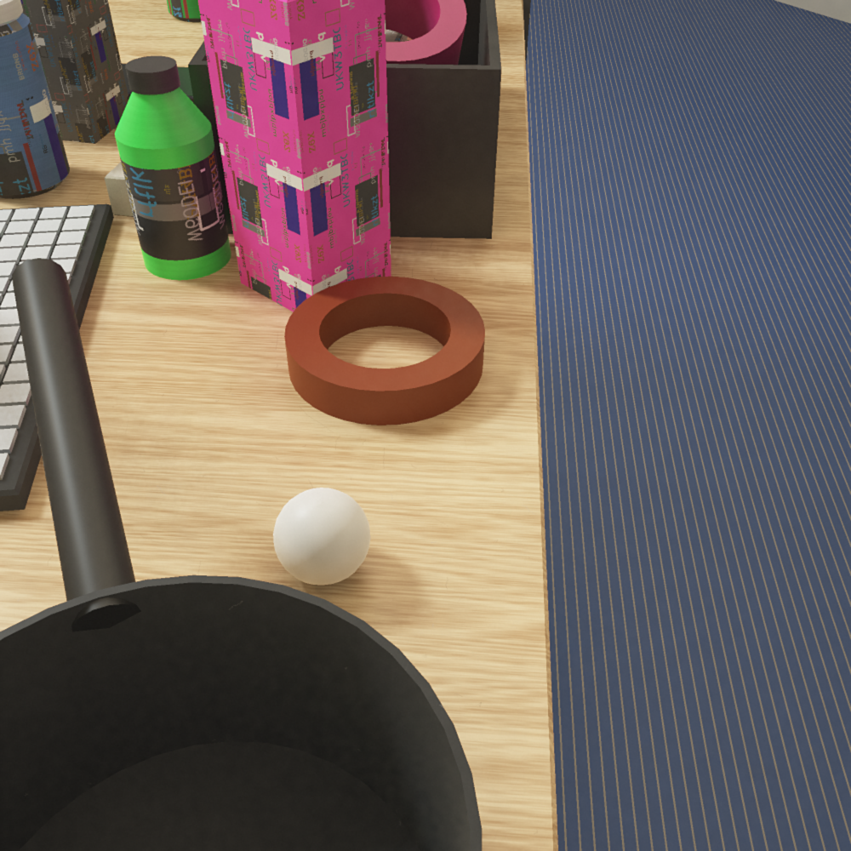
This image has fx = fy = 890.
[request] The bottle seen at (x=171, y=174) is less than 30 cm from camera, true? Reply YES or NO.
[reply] NO
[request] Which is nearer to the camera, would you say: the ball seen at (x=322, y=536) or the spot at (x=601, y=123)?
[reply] the ball seen at (x=322, y=536)
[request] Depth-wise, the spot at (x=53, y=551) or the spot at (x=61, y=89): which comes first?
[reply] the spot at (x=53, y=551)
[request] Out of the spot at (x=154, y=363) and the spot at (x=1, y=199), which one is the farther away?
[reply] the spot at (x=1, y=199)
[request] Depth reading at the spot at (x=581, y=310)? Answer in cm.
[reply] approximately 203.5 cm
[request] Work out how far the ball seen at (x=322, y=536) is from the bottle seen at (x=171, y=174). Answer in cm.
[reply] approximately 29.0 cm
